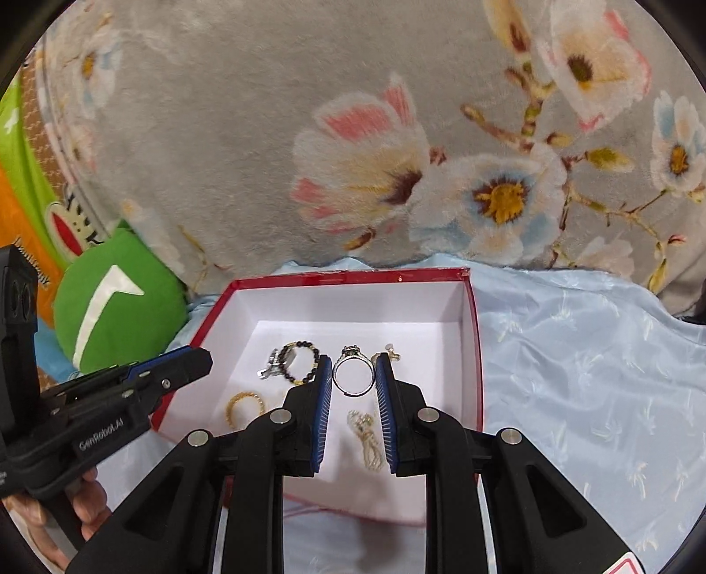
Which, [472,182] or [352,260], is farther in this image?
[352,260]

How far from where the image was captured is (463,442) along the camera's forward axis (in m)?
0.062

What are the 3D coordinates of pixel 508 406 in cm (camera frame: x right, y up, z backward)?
(16.9, -12.1, -25.0)

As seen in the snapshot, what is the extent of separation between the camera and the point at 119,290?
392 millimetres

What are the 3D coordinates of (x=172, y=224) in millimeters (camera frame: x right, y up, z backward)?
(-313, 124, -382)

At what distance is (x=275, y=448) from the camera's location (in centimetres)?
6.5

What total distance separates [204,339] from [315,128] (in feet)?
0.962

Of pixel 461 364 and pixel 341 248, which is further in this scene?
pixel 341 248

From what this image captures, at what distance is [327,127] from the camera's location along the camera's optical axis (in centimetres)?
24.8

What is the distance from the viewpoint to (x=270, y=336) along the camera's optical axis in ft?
1.320

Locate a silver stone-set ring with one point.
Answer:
(353, 373)

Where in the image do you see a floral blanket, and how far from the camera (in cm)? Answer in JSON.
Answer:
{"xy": [265, 133], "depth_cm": 25.9}

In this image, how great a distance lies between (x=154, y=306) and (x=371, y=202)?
1.493 ft

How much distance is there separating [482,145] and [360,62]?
0.488ft

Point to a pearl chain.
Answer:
(369, 439)

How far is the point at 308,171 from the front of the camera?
296 mm

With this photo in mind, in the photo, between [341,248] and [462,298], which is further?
[341,248]

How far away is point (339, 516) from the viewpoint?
0.669 feet

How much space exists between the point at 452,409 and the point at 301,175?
1.037 feet

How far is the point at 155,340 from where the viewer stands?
0.439 m
